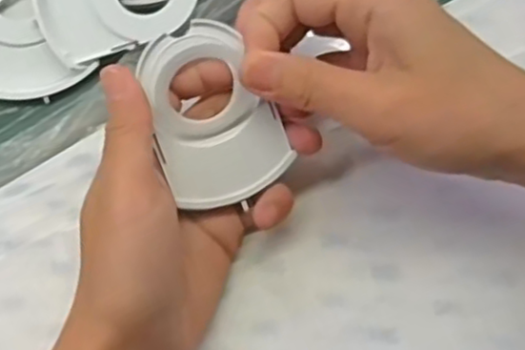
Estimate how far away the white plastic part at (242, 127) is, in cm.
28.5
